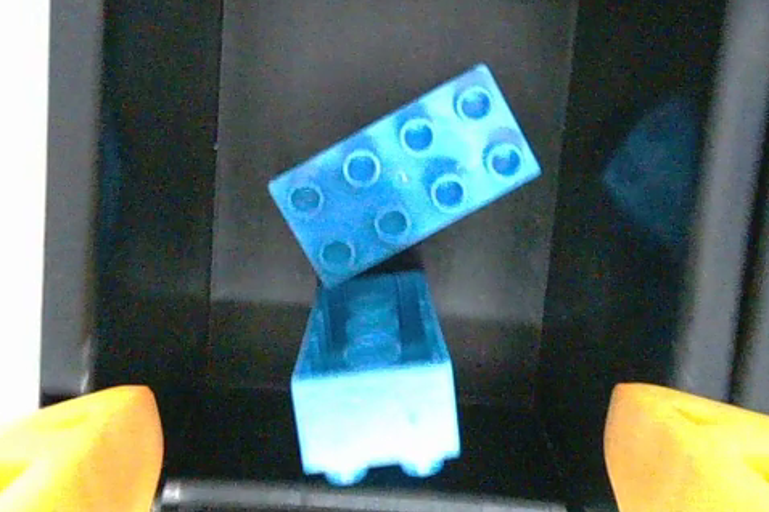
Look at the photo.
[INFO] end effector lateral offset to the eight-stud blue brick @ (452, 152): 0.7 inches to the right.
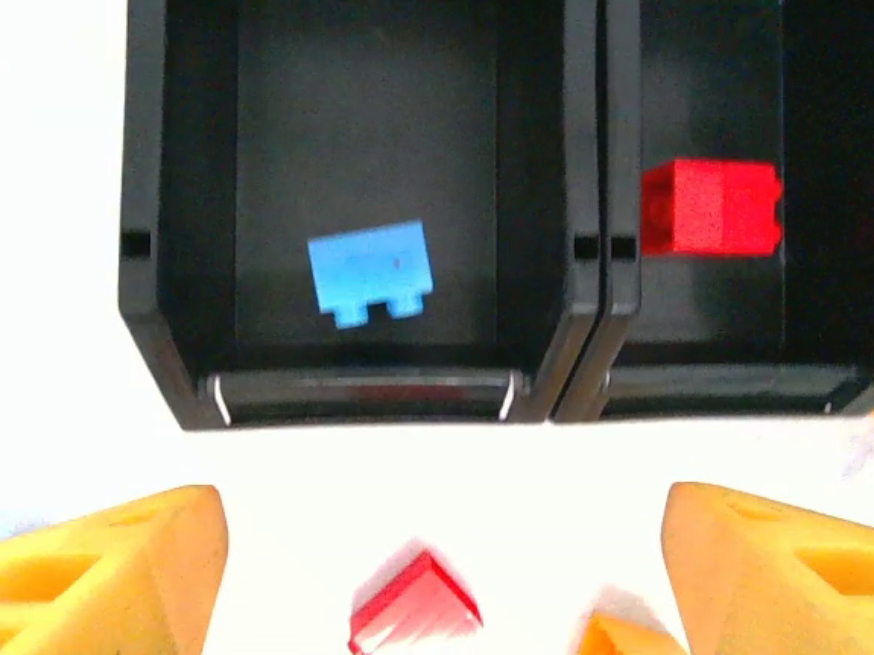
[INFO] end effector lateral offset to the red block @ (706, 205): 3.7 inches to the right.
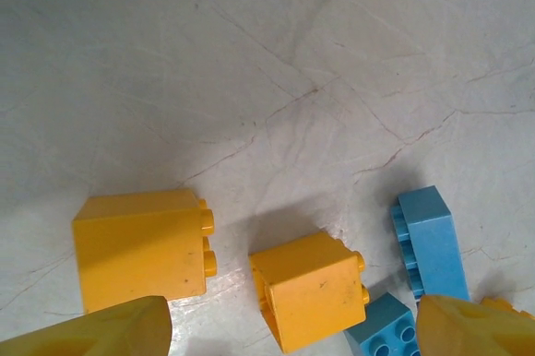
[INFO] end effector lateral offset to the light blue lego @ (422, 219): 2.3 inches to the right.
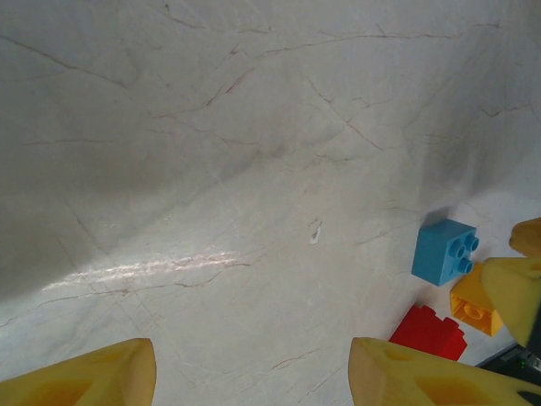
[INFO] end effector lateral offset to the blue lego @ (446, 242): 4.5 inches to the right.
